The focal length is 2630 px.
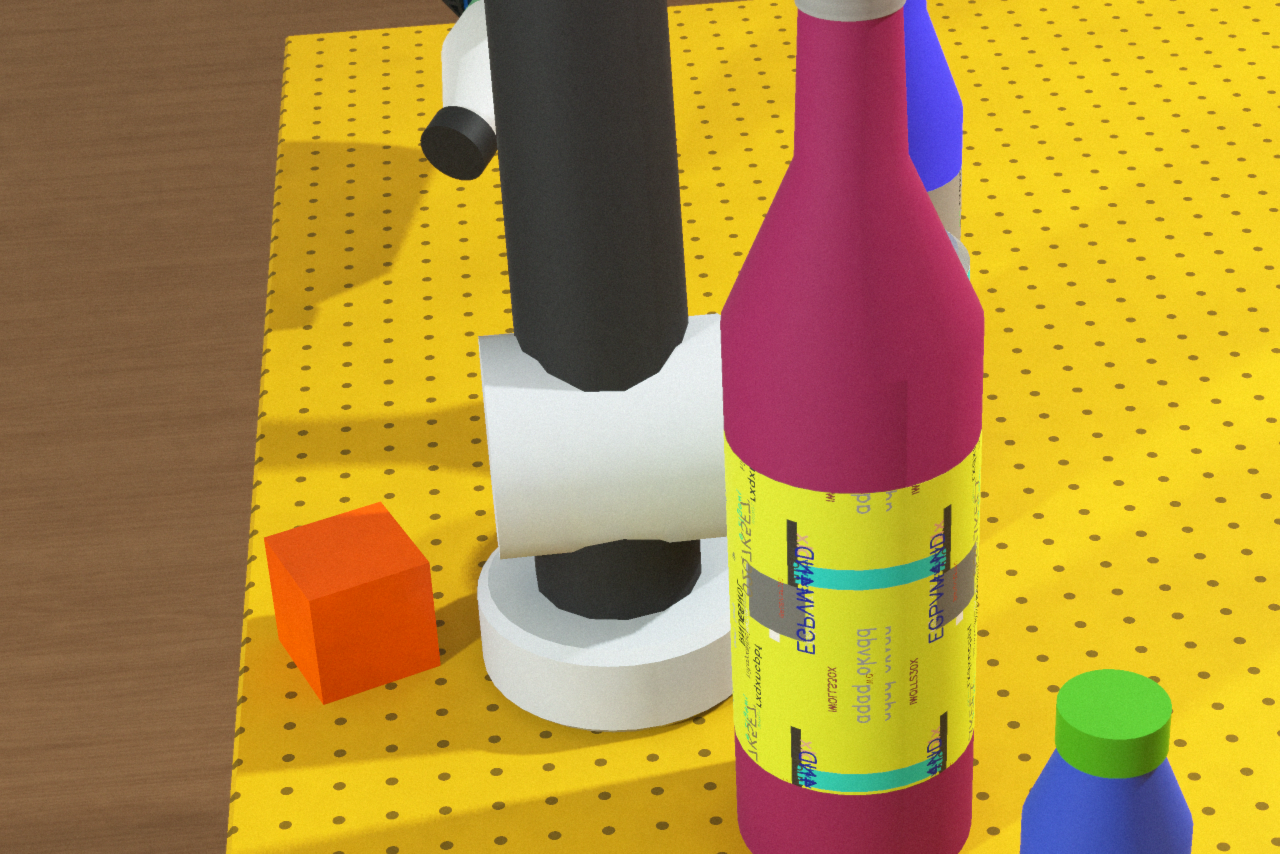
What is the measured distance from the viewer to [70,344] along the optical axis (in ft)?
9.86

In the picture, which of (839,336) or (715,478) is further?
(715,478)

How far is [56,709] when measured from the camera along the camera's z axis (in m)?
2.42

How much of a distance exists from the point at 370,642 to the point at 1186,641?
0.29 m

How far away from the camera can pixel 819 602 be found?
766 millimetres

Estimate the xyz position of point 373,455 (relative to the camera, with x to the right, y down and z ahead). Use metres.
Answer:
(-0.107, 0.011, 1.056)

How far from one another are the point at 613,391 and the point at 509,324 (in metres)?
0.29

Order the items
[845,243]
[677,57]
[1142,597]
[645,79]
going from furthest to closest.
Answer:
[677,57], [1142,597], [645,79], [845,243]

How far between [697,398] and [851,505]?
0.12 m

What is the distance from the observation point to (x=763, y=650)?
2.589ft

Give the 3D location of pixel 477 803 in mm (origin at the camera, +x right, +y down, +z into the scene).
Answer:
(-54, 124, 869)

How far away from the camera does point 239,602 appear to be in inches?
100.61

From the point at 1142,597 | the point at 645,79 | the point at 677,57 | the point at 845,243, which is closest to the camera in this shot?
the point at 845,243

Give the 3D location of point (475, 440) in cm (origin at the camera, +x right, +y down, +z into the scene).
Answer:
(-6.6, 0.5, 106.2)

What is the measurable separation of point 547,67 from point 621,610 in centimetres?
18.9

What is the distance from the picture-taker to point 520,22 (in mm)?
821

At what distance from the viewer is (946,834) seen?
2.708 ft

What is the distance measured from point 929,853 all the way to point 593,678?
0.13m

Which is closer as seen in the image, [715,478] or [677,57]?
[715,478]

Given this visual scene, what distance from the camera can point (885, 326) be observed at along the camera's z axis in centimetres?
72.3

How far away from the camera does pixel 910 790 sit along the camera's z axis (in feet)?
2.64

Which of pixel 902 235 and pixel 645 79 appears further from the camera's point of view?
pixel 645 79

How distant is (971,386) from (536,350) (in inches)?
6.71
